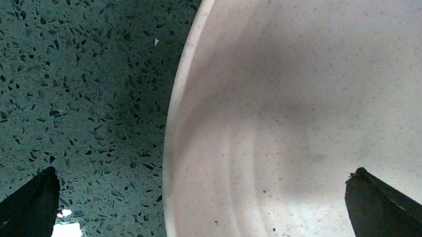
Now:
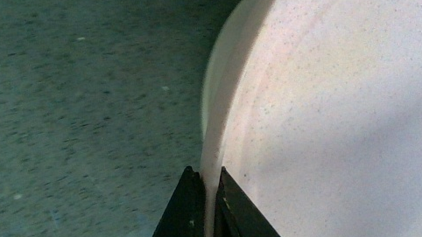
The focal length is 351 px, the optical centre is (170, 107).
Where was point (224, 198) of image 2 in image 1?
on the gripper
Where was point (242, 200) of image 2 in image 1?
on the gripper
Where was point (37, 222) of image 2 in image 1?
out of view
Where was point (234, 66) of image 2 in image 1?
moved
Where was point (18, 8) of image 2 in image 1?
out of view
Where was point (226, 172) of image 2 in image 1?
on the gripper
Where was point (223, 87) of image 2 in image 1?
moved
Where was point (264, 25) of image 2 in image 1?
moved
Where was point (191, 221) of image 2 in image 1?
on the gripper
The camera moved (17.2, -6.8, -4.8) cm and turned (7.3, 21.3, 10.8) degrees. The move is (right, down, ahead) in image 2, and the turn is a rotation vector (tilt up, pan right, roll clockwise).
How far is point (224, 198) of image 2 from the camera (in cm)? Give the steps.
Same point in image 1: it moves with the camera, so can't triangulate
Estimated depth ≈ 8.4 cm
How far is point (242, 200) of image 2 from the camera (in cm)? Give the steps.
Same point in image 1: it moves with the camera, so can't triangulate
Estimated depth ≈ 8.5 cm
